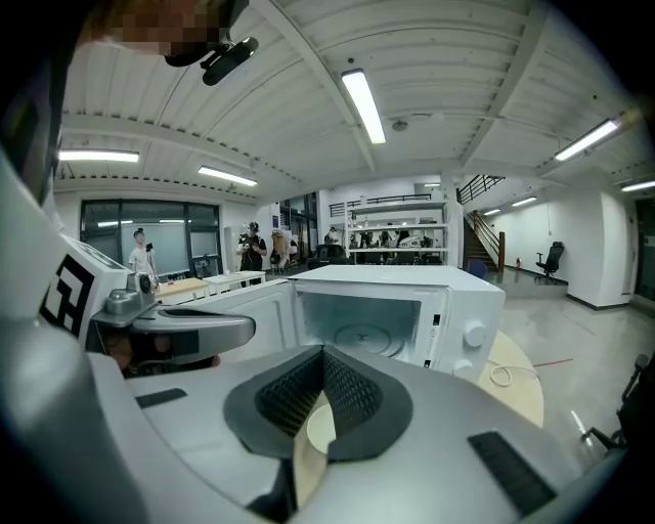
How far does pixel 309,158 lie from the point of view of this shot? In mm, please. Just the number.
2712
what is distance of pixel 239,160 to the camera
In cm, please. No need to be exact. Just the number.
227
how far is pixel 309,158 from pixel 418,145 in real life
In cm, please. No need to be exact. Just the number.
209
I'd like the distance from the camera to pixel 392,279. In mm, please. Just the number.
294
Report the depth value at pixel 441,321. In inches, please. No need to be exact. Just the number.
9
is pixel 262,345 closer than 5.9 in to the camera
no
